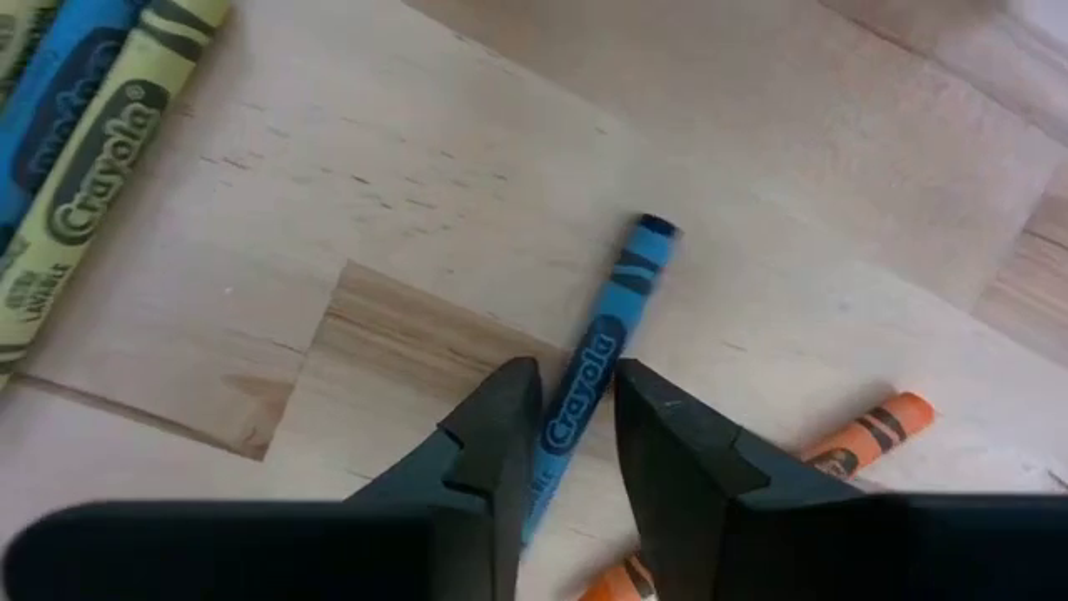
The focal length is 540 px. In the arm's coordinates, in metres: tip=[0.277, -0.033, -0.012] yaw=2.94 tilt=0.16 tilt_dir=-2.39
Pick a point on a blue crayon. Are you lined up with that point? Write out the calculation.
Blue crayon: pixel (643, 259)
Spot straight below the gripper: (583, 388)
Offset right in the picture ~ 0.011 m
Offset up in the picture ~ 0.026 m
Picture right, in the arm's axes = (cos(yaw), sin(yaw)) = (cos(2.94), sin(2.94)) = (-0.980, 0.200)
Picture up, in the arm's axes = (-sin(yaw), cos(yaw)) = (-0.200, -0.980)
Move = offset right * picture right + offset up * picture up = 0.011 * (-0.980, 0.200) + 0.026 * (-0.200, -0.980) = (-0.016, -0.023) m
Target = tip + move = (0.277, -0.033) + (-0.016, -0.023) = (0.261, -0.056) m
Length of the move = sqrt((-0.016)**2 + (-0.023)**2) = 0.028 m
Lined up (within 0.02 m)? 0.028 >= 0.02, so no
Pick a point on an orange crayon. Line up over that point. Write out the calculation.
Orange crayon: pixel (851, 449)
Spot straight below the gripper: (583, 388)
Offset right in the picture ~ 0.059 m
Offset up in the picture ~ -0.016 m
Picture right, in the arm's axes = (cos(yaw), sin(yaw)) = (cos(2.94), sin(2.94)) = (-0.980, 0.200)
Picture up, in the arm's axes = (-sin(yaw), cos(yaw)) = (-0.200, -0.980)
Move = offset right * picture right + offset up * picture up = 0.059 * (-0.980, 0.200) + (-0.016) * (-0.200, -0.980) = (-0.055, 0.027) m
Target = tip + move = (0.277, -0.033) + (-0.055, 0.027) = (0.222, -0.006) m
Length of the move = sqrt((-0.055)**2 + 0.027**2) = 0.061 m
Already lined up (within 0.02 m)? 0.061 >= 0.02, so no
